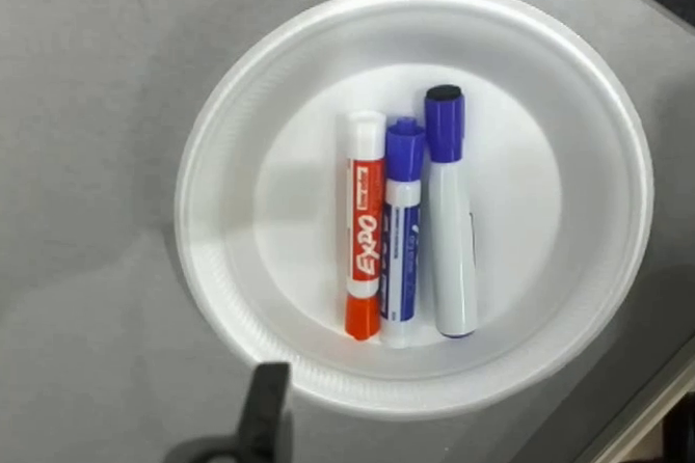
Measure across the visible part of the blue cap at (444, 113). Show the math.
Physical size ≈ 3.4 cm
Opposite edges: (444, 85), (444, 162)
Size in the image = 162 - 85 = 77 px
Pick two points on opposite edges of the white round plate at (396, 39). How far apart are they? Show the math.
Physical size ≈ 22.0 cm
Opposite edges: (176, 201), (651, 201)
Size in the image = 651 - 176 = 475 px
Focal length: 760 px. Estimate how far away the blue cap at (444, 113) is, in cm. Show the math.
Depth = focal length · physical size / size in the image = 760 · 3.4 / 77 = 33.6 cm
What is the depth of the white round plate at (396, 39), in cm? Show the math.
Depth = focal length · physical size / size in the image = 760 · 22.0 / 475 = 35.2 cm
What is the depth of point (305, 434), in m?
0.46
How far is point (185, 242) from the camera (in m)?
0.36
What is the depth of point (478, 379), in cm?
42.5
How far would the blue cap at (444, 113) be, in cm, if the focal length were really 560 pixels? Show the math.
Depth = focal length · physical size / size in the image = 560 · 3.4 / 77 = 24.7 cm
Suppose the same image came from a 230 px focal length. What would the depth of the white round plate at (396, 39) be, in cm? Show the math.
Depth = focal length · physical size / size in the image = 230 · 22.0 / 475 = 10.7 cm
